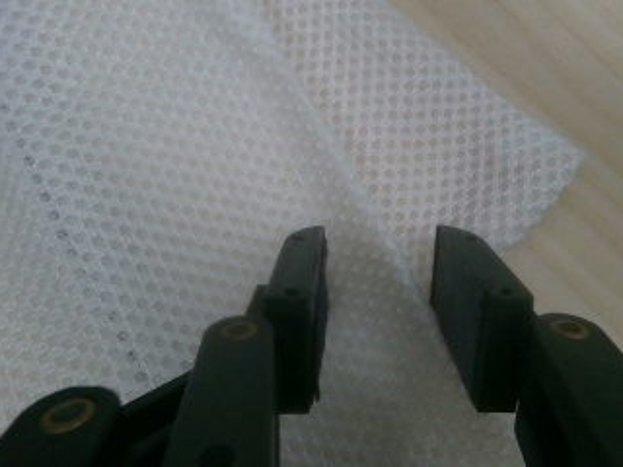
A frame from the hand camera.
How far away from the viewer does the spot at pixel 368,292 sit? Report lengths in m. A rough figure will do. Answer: 0.09m.
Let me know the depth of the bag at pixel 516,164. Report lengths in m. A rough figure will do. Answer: 0.12m.
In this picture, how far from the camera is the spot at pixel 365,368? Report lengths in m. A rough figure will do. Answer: 0.09m.
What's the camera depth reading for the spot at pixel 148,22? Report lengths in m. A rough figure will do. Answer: 0.13m.
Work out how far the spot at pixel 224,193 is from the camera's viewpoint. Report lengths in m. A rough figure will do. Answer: 0.10m.
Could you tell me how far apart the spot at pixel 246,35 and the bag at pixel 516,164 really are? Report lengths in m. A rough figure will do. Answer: 0.09m.
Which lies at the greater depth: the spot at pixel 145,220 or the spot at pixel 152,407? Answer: The spot at pixel 145,220.
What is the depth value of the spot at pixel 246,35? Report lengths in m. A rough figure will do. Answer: 0.12m.
